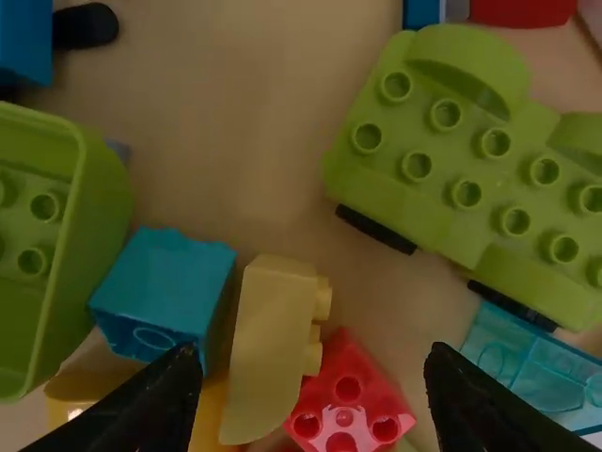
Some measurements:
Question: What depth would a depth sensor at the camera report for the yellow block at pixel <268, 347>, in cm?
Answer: approximately 9.8 cm

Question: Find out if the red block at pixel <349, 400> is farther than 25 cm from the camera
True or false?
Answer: false

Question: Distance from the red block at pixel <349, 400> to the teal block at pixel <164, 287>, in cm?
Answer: approximately 6.4 cm

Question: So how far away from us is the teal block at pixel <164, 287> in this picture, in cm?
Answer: approximately 10.8 cm

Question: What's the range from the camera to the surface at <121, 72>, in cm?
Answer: approximately 12.7 cm

